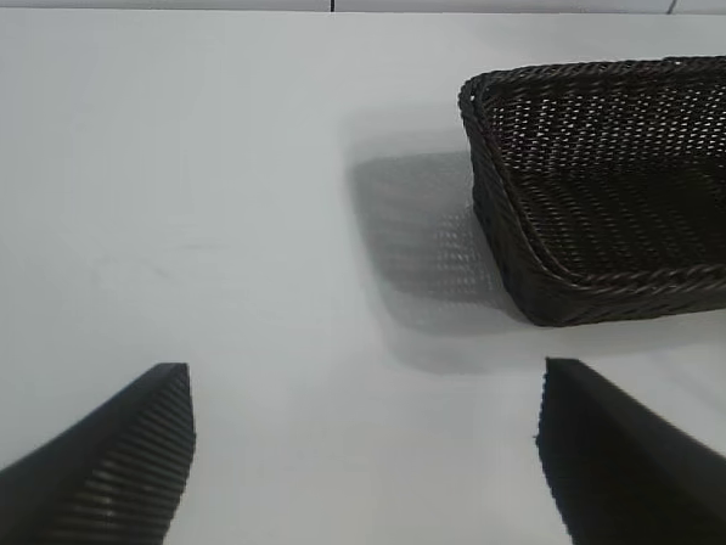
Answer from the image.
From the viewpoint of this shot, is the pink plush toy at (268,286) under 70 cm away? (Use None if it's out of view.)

None

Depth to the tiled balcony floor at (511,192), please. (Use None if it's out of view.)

None

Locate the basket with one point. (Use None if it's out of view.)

(511,236)

